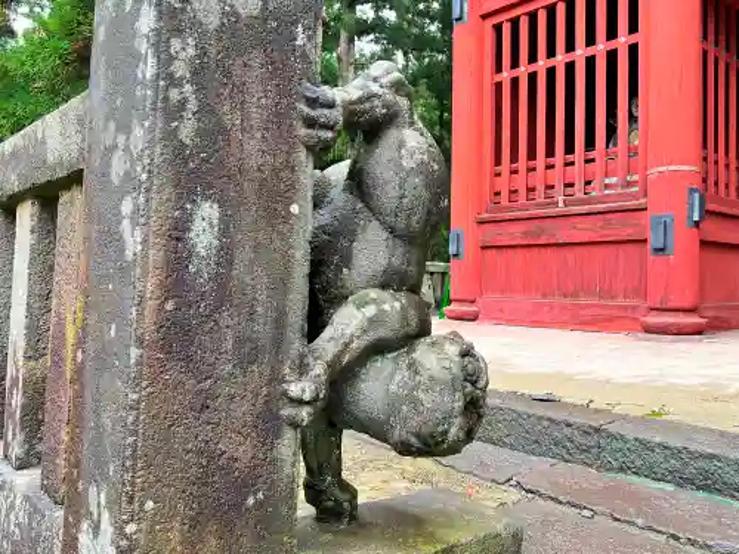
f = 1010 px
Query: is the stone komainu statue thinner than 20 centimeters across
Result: No.
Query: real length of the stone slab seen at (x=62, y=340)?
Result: ~57 centimeters.
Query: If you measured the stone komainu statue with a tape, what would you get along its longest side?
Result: ~77 centimeters.
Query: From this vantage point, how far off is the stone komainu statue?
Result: ~169 centimeters.
